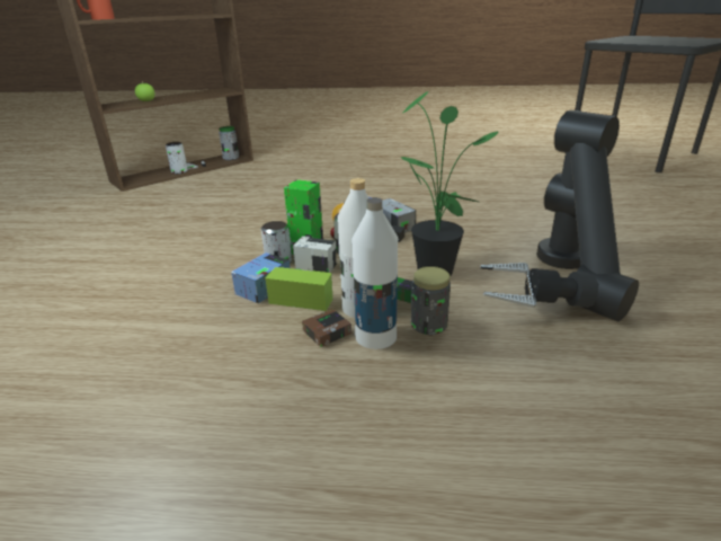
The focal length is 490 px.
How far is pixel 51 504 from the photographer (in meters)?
0.712

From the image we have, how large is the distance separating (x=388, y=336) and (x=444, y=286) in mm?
154

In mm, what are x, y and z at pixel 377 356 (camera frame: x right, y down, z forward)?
(36, 175, 988)

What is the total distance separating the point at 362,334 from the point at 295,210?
46.6 cm

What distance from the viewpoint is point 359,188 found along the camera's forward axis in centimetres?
98.9

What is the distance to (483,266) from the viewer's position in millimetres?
1097

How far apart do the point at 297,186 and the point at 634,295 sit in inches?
33.73

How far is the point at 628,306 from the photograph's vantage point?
107.4 centimetres

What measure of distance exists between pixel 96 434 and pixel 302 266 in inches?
24.80

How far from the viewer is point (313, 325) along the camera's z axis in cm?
104.1

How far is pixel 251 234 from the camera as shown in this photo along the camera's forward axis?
1.520 m

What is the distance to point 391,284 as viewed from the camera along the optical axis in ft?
3.107

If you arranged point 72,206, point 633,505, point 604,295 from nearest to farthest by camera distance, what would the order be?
point 633,505 < point 604,295 < point 72,206

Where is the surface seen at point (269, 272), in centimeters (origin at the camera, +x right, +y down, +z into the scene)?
(-22.0, 0.4, 117.6)

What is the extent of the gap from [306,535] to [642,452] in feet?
1.752

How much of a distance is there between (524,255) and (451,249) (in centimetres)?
28.3

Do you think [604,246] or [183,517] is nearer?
[183,517]

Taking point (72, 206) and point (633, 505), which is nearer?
point (633, 505)

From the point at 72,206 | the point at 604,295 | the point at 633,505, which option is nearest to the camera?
the point at 633,505

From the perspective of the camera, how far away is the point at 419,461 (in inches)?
30.01

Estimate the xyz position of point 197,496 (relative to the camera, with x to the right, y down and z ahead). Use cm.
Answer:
(-24.1, 33.4, 71.8)

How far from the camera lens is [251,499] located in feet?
2.332

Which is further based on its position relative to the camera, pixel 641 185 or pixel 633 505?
pixel 641 185
